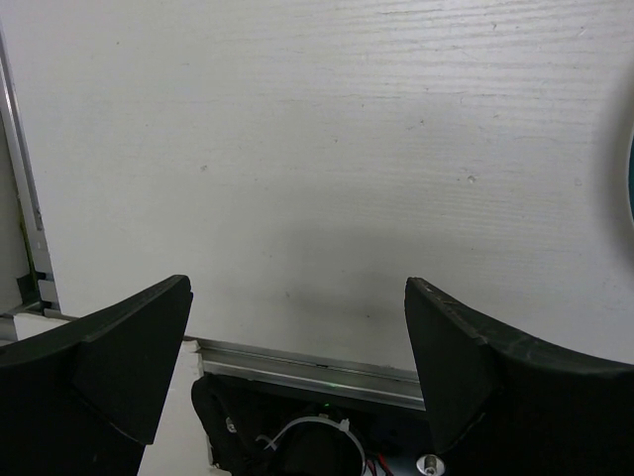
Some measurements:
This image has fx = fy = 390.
Find the distance between the spot at pixel 128,221 and the camera.
A) 112.3 cm
B) 57.6 cm
C) 29.5 cm
D) 219.0 cm
Answer: C)
How far is the spot at pixel 456,346 from where the picture was taken?
A) 9.9 cm
B) 2.2 cm
C) 21.1 cm
D) 4.7 cm
Answer: A)
Please determine whether the spot at pixel 396,438 is closer to the camera than the spot at pixel 151,317.
A) Yes
B) No
Answer: B)
The spot at pixel 249,234 is how far from the spot at pixel 298,398?
A) 12.9 cm
B) 6.7 cm
Answer: A)
What's the depth to the spot at pixel 249,234?
A) 27.0 cm
B) 58.5 cm
Answer: A)
Say whether the spot at pixel 234,233 is located less than 50 cm from the camera that shot this.
A) Yes
B) No
Answer: A)
From the camera, how far is the spot at pixel 298,398?
A) 41.4 cm
B) 58.7 cm
C) 29.2 cm
D) 83.1 cm
Answer: C)
